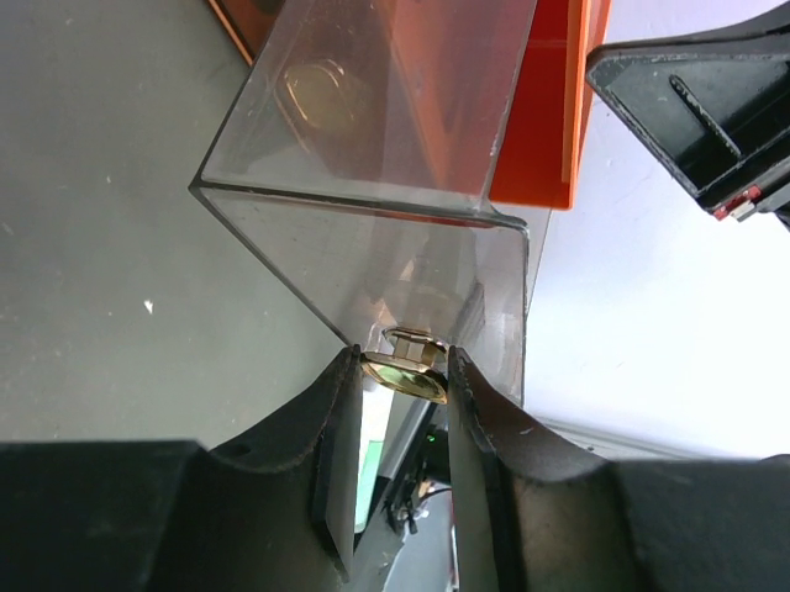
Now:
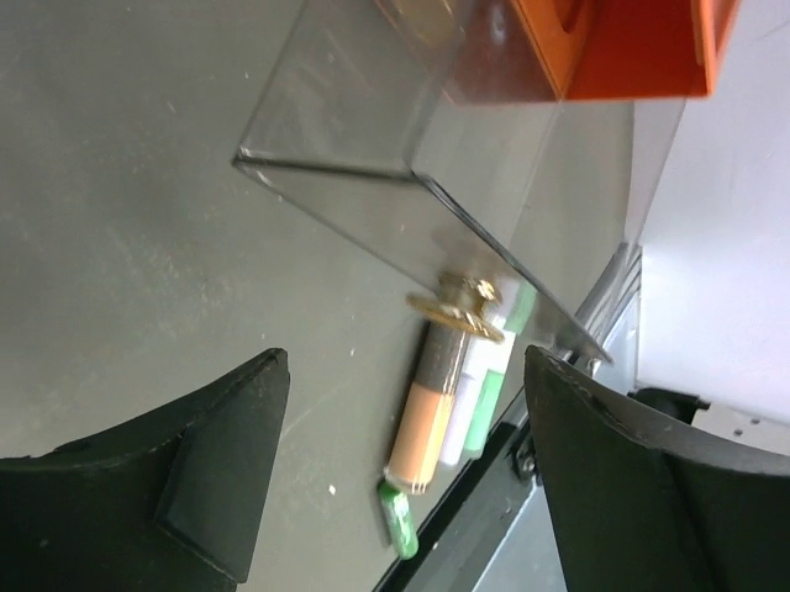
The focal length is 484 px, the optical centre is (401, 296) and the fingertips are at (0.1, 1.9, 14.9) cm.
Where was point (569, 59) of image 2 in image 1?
[447, 156]
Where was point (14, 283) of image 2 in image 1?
out of view
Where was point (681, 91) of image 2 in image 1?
[547, 203]
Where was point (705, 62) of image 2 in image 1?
[570, 182]
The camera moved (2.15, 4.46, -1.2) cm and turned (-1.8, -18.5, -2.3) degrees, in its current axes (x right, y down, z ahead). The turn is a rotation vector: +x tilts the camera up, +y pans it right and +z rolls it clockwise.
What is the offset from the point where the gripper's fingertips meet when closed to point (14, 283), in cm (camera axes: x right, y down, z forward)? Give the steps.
Same point in image 1: out of view, so can't triangulate
Depth by eye: about 15.8 cm
Right of the camera: about -12.8 cm
Down from the camera: about -0.5 cm
From the fingertips = (right, down, depth) - fingertips = (-12.8, -0.5, 15.8) - (0.1, 1.9, 14.9) = (-12.9, -2.4, 0.9) cm
Between the fingers? no
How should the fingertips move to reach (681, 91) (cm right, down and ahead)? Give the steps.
Same point in image 1: (547, 203)
Lens distortion: small
Without the rotation = (547, 203) rotated by (1.8, 18.5, 2.3) degrees = (750, 180)
Shift in y = 180 - 91 = 89 px
Pixels from centre = 180 - 296 = -116 px
Depth = (focal length * move down - pixels from centre * move ahead) / shift = (484 * 4.46 - (-116) * (-1.2)) / 89 = (2158.64 - 139.2) / 89 = 2019.44 / 89 = 22.7 cm
Right of the camera: about 13.4 cm
Down from the camera: about -9.8 cm
From the fingertips = (right, down, depth) - fingertips = (13.4, -9.8, 22.7) - (0.1, 1.9, 14.9) = (13.3, -11.7, 7.8) cm
Between the fingers? no
